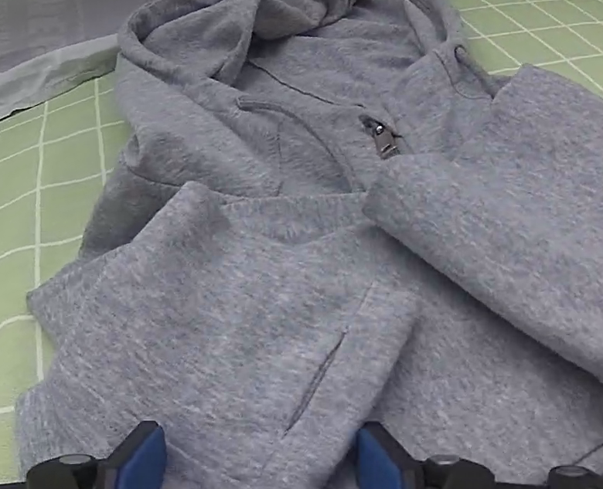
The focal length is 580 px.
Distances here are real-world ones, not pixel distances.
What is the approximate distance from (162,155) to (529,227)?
0.464 feet

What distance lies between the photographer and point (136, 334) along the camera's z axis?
167 mm

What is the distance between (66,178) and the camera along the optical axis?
30.4 cm

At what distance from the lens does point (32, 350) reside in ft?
0.735

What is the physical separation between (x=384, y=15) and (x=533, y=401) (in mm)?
318

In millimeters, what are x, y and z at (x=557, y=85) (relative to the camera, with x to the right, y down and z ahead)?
(111, -70, 225)

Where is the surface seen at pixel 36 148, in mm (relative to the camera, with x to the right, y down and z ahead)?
(-163, -63, 330)

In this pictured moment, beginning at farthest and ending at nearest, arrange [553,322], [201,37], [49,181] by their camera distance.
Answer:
1. [201,37]
2. [49,181]
3. [553,322]

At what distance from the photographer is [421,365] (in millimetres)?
173

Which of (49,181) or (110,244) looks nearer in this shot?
(110,244)

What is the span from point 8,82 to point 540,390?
1.277 ft

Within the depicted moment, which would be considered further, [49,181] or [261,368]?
[49,181]

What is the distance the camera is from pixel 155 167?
225 mm

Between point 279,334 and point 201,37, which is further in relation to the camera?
point 201,37

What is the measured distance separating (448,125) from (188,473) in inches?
7.97

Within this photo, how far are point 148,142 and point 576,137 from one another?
17.1cm

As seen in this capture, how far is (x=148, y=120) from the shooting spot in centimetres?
23.5

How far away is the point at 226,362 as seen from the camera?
16.1cm

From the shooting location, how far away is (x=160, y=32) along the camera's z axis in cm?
35.2

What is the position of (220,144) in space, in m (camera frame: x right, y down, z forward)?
(-0.034, -0.043, 0.243)

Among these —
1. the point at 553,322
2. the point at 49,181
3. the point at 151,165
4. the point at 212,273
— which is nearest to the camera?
the point at 553,322

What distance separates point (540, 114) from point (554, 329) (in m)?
0.105

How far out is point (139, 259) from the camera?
178 mm
